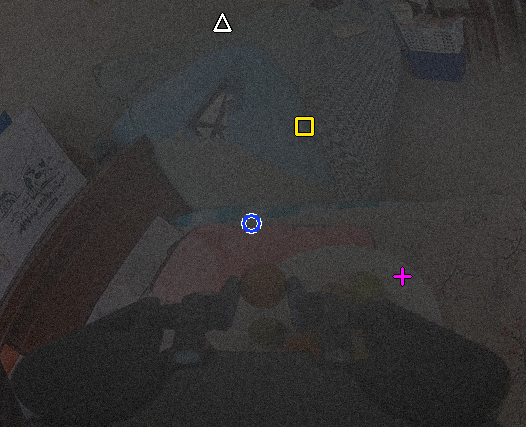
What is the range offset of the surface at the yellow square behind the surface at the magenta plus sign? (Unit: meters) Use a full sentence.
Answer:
Relative to the camera, the surface at the yellow square is deeper than the surface at the magenta plus sign by 0.110m.
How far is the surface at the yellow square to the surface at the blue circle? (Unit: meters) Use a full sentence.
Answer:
Measured in 3D, the distance from the surface at the yellow square to the surface at the blue circle is 0.164m.
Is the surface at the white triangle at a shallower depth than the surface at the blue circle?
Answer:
No.
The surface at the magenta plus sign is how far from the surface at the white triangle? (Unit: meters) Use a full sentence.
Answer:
Taking depth into account, the surface at the white triangle and the surface at the magenta plus sign are 1.356m apart.
